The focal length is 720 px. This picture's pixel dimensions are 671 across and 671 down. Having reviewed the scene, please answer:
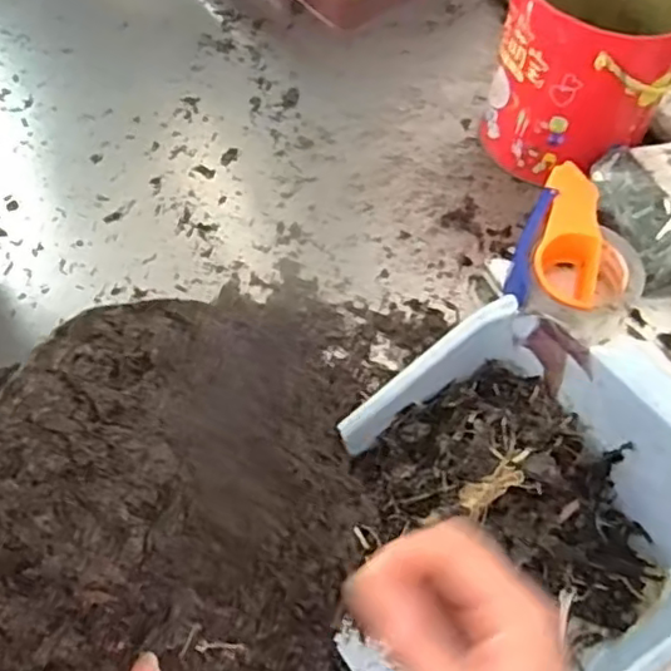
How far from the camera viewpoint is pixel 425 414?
0.567 m

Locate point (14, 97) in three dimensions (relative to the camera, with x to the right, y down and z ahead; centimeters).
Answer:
(-38.5, -28.5, 83.2)

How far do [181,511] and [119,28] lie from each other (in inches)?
31.07

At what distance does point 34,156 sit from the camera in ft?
2.570

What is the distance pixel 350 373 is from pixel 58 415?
0.372 meters

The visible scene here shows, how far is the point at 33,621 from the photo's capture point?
0.912 ft

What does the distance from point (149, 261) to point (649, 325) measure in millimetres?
469

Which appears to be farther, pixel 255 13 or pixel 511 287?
pixel 255 13

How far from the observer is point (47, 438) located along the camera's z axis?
0.953 feet

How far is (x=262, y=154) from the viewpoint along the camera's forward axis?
799mm

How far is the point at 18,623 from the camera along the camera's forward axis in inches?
10.75

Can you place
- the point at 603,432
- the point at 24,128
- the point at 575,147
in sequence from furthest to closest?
1. the point at 24,128
2. the point at 575,147
3. the point at 603,432

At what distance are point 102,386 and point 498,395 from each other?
336 mm

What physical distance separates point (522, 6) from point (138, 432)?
561mm

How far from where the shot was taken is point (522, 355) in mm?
558

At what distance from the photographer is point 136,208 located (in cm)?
74.9

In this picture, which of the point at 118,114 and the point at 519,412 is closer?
the point at 519,412

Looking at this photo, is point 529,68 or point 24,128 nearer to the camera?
point 529,68

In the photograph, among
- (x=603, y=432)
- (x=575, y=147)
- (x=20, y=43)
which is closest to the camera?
(x=603, y=432)

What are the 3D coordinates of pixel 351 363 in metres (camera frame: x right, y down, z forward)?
(0.013, 0.024, 0.650)

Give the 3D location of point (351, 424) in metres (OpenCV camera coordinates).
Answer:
(0.011, 0.067, 0.550)

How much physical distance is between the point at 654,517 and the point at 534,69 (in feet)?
1.357

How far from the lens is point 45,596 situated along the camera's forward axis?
0.282 meters
